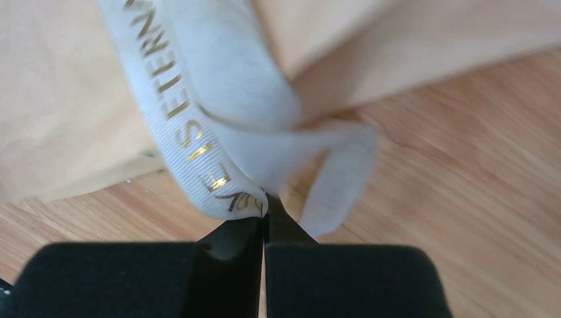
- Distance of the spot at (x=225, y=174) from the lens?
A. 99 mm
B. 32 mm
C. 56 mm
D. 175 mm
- A
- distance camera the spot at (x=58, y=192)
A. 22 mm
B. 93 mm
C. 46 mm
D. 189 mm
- D
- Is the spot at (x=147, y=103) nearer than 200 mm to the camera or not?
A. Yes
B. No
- A
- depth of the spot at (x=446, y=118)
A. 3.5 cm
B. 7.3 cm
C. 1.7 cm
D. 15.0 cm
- D
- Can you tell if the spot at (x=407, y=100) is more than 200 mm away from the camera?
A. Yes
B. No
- B
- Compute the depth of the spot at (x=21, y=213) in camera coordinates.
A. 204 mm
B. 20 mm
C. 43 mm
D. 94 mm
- A
